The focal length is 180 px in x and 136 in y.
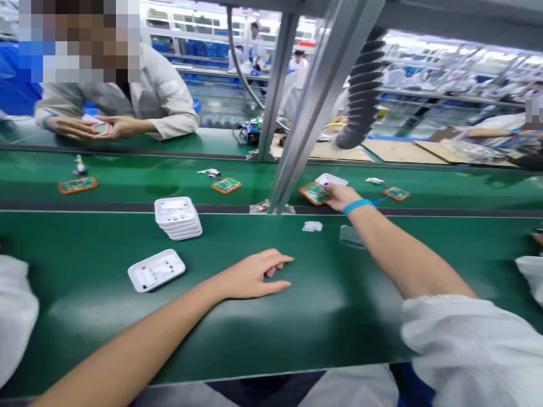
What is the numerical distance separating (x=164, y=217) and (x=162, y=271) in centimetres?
13.3

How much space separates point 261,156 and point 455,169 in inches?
39.88

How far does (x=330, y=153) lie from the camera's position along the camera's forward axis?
745 mm

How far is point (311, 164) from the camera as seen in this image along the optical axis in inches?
33.61

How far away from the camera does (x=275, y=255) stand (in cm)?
32.6

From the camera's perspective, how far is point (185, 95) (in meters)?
0.735

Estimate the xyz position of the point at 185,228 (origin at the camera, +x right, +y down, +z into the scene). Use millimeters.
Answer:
(-174, 67, 345)

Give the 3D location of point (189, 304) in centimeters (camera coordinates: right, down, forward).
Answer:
(-12.0, 19.4, 24.8)

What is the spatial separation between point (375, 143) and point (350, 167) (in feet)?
1.083

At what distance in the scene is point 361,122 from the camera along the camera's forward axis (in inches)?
20.56

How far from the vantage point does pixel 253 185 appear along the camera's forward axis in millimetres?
846

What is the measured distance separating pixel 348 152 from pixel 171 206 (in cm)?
75.0

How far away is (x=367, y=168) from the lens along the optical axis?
875mm

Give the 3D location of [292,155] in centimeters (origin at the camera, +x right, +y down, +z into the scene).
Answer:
(3.5, -10.8, 30.7)

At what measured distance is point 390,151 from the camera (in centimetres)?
95.7

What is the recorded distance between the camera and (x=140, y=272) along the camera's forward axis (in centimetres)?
29.8
